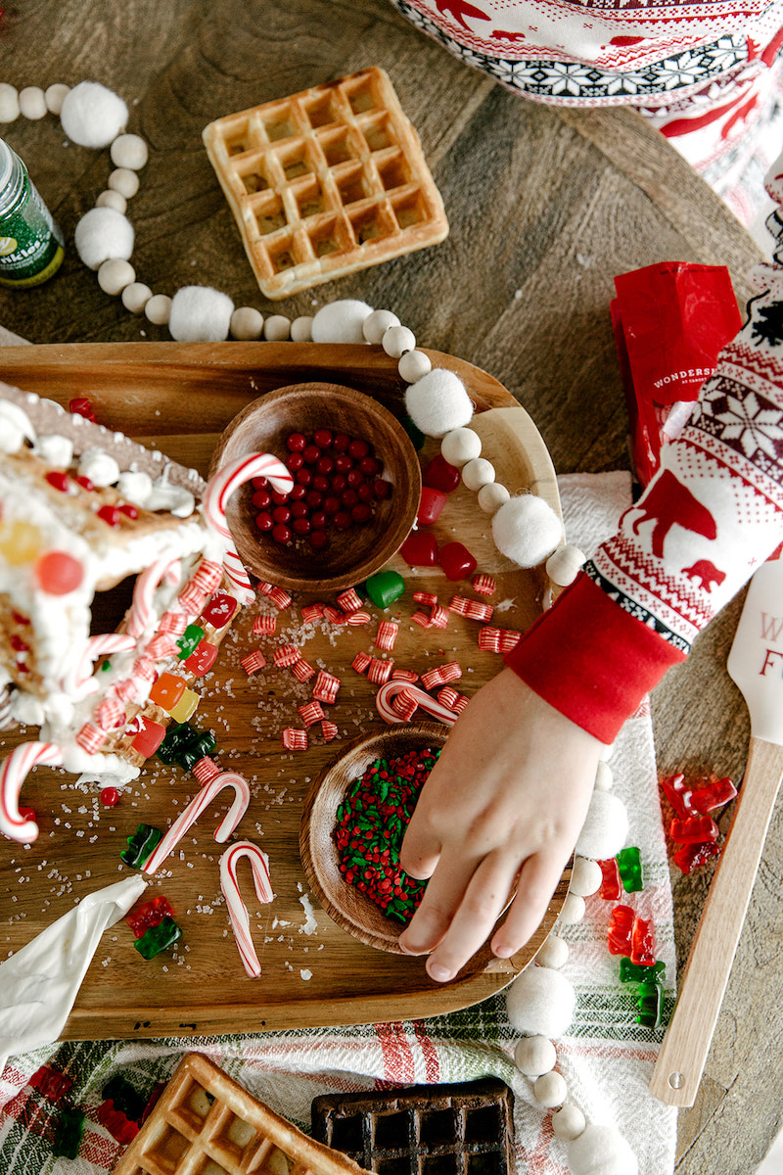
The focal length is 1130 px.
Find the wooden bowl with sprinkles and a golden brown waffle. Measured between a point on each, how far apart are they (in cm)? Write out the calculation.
Wooden bowl with sprinkles: pixel (340, 529), depth ≈ 56.6 cm
Golden brown waffle: pixel (325, 181), depth ≈ 60.3 cm
Gap across the image ≈ 18.7 cm
Depth gap = 60.3 - 56.6 = 3.7 cm
Straight-line distance = √(gap across the image² + depth gap²) = √(18.7² + 3.7²) = 19.1 cm
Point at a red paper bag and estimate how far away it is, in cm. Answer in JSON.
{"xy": [669, 346], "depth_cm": 58.1}
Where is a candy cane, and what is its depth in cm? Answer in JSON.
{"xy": [225, 492], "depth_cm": 47.3}
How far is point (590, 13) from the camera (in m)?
0.50
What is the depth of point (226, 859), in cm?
54.5
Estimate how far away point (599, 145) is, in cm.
62.1
